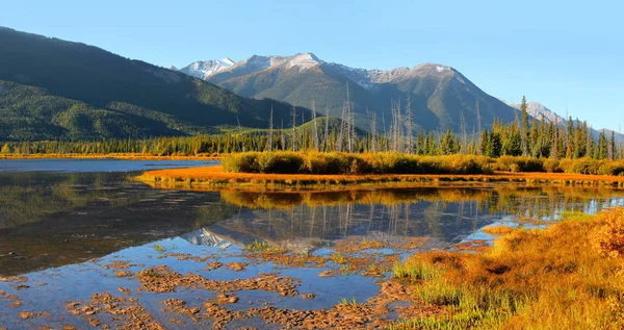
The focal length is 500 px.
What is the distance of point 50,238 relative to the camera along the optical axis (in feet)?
67.7

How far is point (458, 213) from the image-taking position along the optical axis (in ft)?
102

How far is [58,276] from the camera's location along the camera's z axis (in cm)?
1488

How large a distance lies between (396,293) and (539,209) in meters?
24.2

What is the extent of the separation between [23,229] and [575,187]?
5387 cm

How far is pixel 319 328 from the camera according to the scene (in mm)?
10875

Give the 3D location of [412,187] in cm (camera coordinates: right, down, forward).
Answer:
(1054, 240, 5212)

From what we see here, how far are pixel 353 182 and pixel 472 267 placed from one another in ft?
129

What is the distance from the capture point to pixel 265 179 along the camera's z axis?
2057 inches

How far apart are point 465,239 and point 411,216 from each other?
7.68 meters

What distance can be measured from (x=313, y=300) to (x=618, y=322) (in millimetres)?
6862

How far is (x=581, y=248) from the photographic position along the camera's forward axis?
17.1m

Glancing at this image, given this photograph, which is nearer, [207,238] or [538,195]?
[207,238]

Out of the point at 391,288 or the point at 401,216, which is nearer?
the point at 391,288

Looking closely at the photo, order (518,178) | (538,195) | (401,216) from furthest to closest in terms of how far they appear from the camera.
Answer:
(518,178) > (538,195) > (401,216)

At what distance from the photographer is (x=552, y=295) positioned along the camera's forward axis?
1160 cm

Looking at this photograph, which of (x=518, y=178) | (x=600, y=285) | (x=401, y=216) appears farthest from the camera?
(x=518, y=178)

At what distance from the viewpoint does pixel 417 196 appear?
42500mm

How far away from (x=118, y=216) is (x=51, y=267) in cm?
1222

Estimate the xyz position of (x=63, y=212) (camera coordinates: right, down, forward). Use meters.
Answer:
(-14.37, 2.77, 28.75)

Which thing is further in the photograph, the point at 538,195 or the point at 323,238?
the point at 538,195

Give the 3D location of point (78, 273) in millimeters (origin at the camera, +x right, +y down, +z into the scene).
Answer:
(-7191, 3331, 15289)

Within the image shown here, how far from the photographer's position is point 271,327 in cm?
1088
